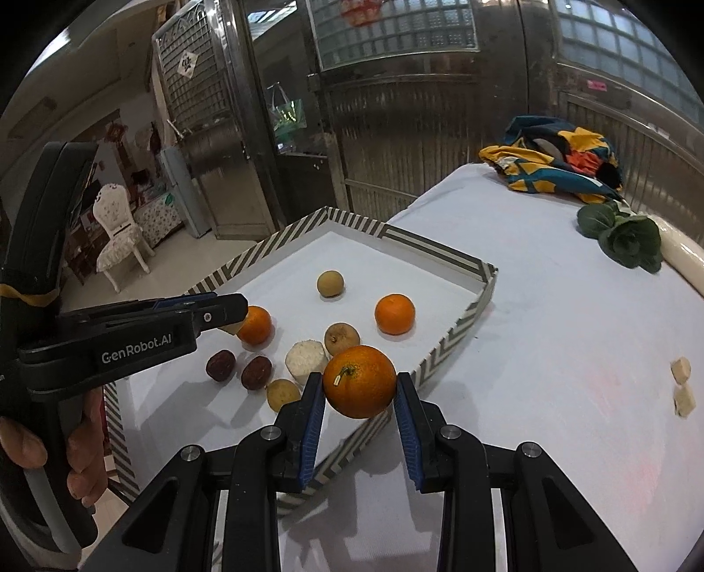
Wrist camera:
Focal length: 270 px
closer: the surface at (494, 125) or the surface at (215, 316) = The surface at (215, 316)
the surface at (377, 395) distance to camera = 0.106 m
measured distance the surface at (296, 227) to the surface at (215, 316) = 0.195 m
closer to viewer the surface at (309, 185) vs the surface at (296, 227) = The surface at (296, 227)
